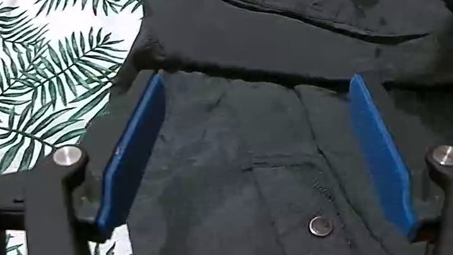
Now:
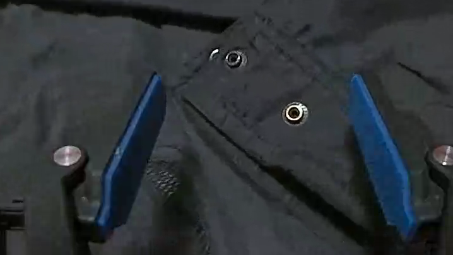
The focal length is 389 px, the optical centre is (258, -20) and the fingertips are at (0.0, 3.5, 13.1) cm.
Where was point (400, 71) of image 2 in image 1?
[446, 122]
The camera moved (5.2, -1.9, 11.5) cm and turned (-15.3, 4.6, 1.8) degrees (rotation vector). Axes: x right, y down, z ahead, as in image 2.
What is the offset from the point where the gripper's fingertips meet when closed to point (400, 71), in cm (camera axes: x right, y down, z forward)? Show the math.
Same point in image 1: (446, 122)
Lens distortion: too large to triangulate
Depth by eye ~ 15.9 cm
Right of the camera ~ 6.2 cm
Down from the camera ~ 4.0 cm
From the fingertips = (right, down, depth) - fingertips = (6.2, 4.0, 15.9) - (0.0, 3.5, 13.1) = (6.2, 0.5, 2.8) cm
Between the fingers? no
